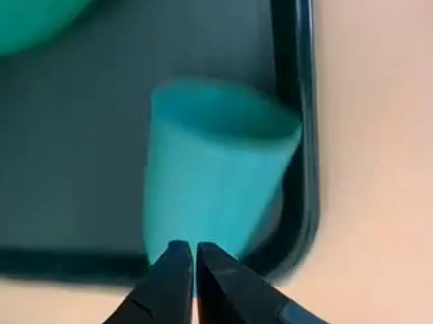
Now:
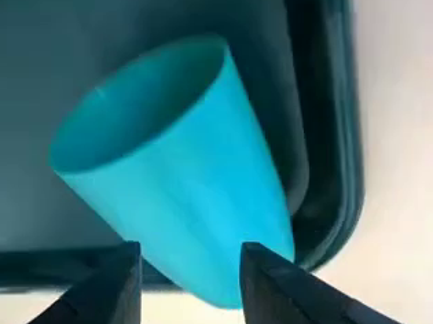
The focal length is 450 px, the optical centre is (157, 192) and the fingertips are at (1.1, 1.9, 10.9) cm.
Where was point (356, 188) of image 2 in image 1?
[314, 223]
